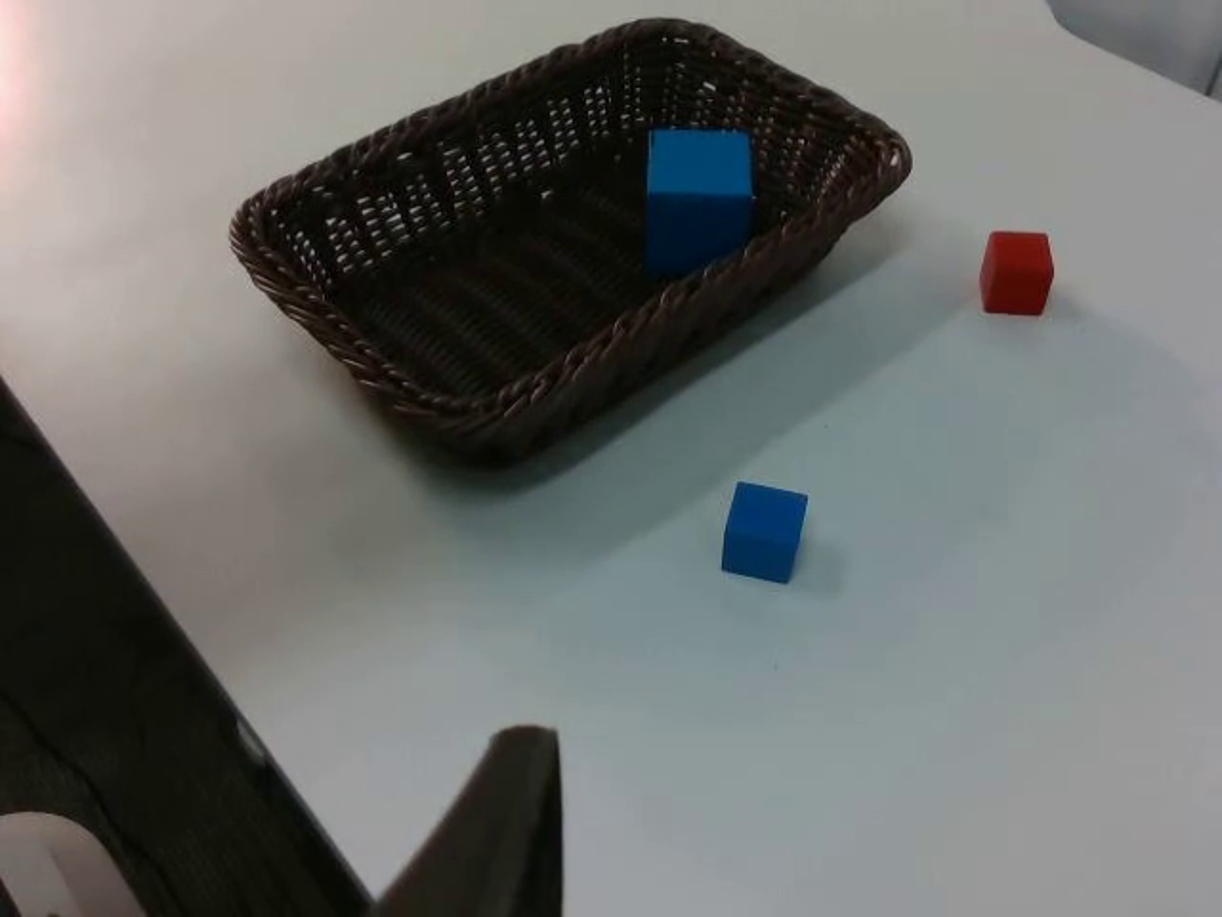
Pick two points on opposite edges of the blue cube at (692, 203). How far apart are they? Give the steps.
Actual size ≈ 4.9 cm
Edges: (648, 203), (751, 203)
Apparent size = 751 - 648 = 103 px
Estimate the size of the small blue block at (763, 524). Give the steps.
Actual size ≈ 3.7 cm
Edges: (753, 575), (772, 487)
Apparent size = √((772 - 753)² + (575 - 487)²) = 90 px
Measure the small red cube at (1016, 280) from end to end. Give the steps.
Actual size ≈ 3.9 cm
Edges: (1014, 314), (1019, 234)
Apparent size = √((1019 - 1014)² + (314 - 234)²) = 80 px
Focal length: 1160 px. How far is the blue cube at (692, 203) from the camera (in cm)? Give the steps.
Depth = focal length · actual size / apparent size = 1160 · 4.9 / 103 = 55.2 cm
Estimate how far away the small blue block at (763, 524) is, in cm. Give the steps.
Depth = focal length · actual size / apparent size = 1160 · 3.7 / 90 = 47.7 cm
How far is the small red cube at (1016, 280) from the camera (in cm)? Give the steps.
Depth = focal length · actual size / apparent size = 1160 · 3.9 / 80 = 56.5 cm
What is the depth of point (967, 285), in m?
0.60
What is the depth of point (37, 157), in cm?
68.0
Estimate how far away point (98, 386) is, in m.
0.55
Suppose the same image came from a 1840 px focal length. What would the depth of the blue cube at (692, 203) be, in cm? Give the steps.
Depth = focal length · actual size / apparent size = 1840 · 4.9 / 103 = 87.5 cm
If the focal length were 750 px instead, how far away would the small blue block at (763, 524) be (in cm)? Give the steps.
Depth = focal length · actual size / apparent size = 750 · 3.7 / 90 = 30.8 cm
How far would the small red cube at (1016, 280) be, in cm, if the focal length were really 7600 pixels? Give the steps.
Depth = focal length · actual size / apparent size = 7600 · 3.9 / 80 = 370.5 cm
